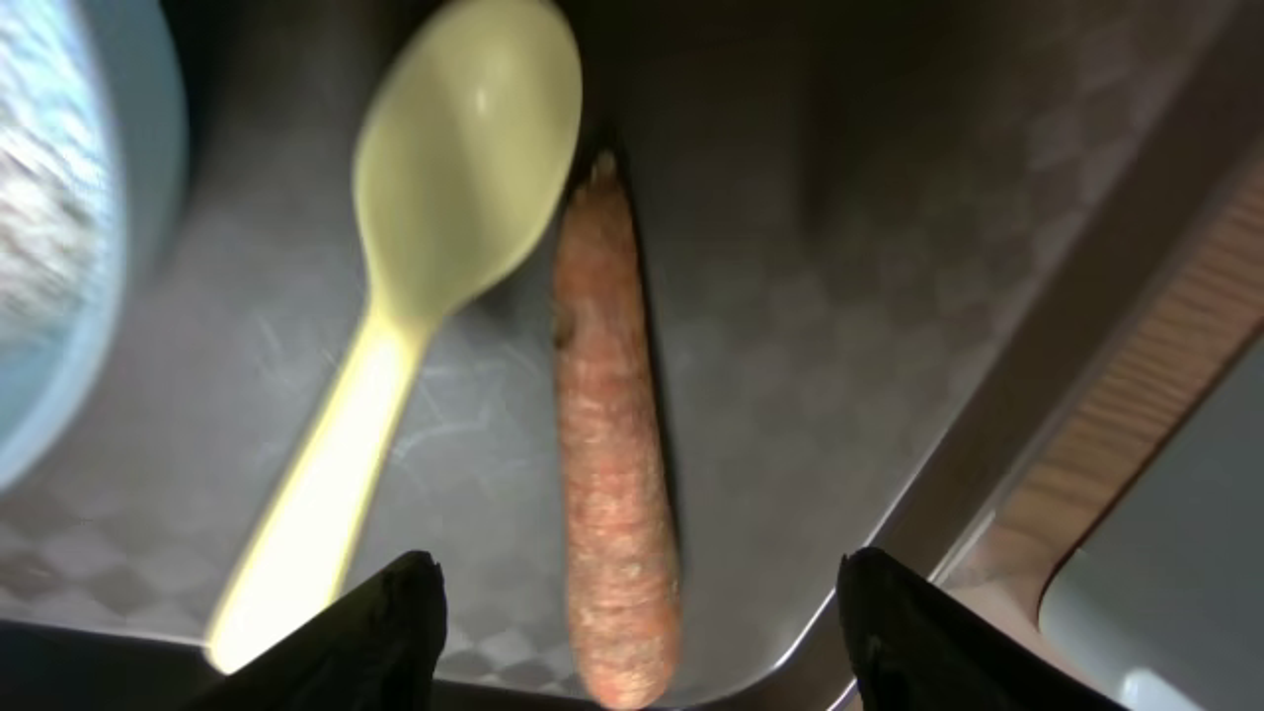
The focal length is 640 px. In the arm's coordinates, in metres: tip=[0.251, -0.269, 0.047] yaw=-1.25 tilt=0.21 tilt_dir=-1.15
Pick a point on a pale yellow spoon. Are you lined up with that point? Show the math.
Pale yellow spoon: at (471, 125)
Spot straight below the gripper: (596, 461)
Offset right in the image ≈ -0.018 m
Offset up in the image ≈ 0.061 m
Image right, in the arm's axes = (cos(yaw), sin(yaw)) = (cos(-1.25), sin(-1.25)) = (0.315, -0.949)
Image up, in the arm's axes = (-sin(yaw), cos(yaw)) = (0.949, 0.315)
Move = offset right × image right + offset up × image up = -0.018 × (0.315, -0.949) + 0.061 × (0.949, 0.315) = (0.052, 0.036) m
New position = tip + move = (0.251, -0.269) + (0.052, 0.036) = (0.303, -0.233) m
Distance to move = √(0.052² + 0.036²) = 0.063 m
Lined up (within 0.02 m)? 0.063 ≥ 0.02, so no
